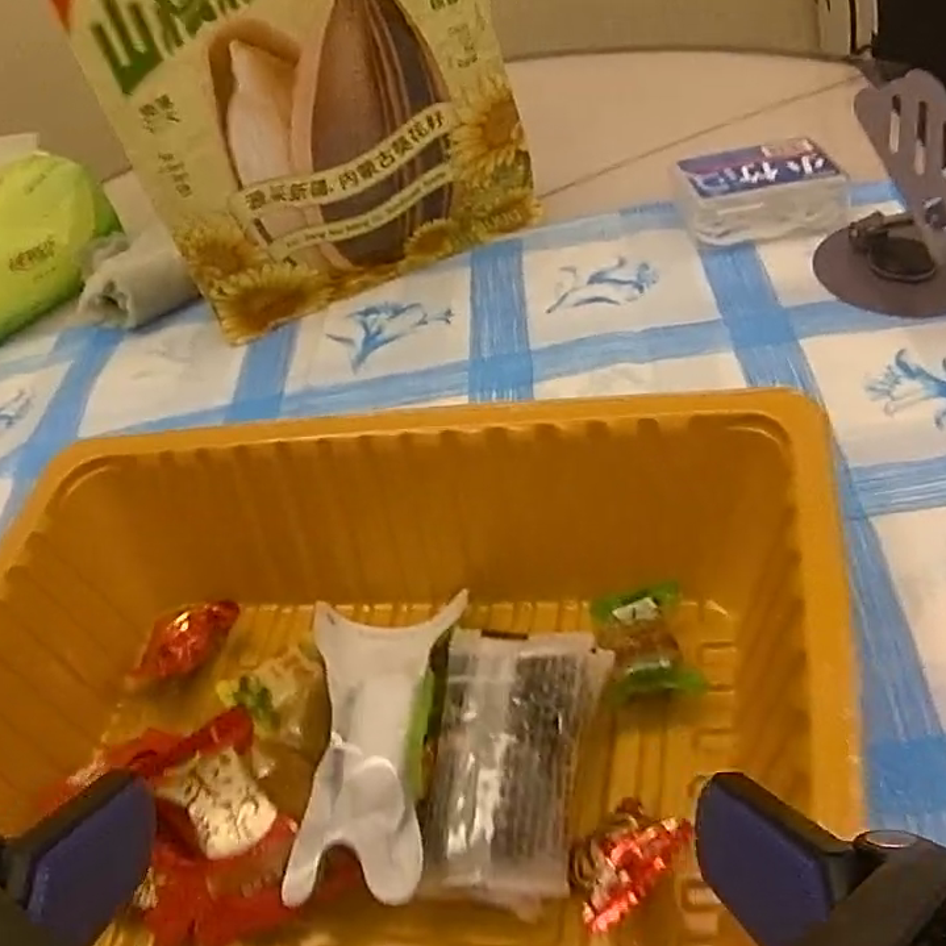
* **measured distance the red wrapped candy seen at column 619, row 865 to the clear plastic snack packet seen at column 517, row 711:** 6 centimeters
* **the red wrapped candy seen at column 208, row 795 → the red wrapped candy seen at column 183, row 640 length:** 9 centimeters
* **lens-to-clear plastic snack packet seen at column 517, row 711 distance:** 28 centimeters
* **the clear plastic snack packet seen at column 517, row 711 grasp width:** 4 centimeters
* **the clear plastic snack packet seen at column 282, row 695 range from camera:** 31 centimeters
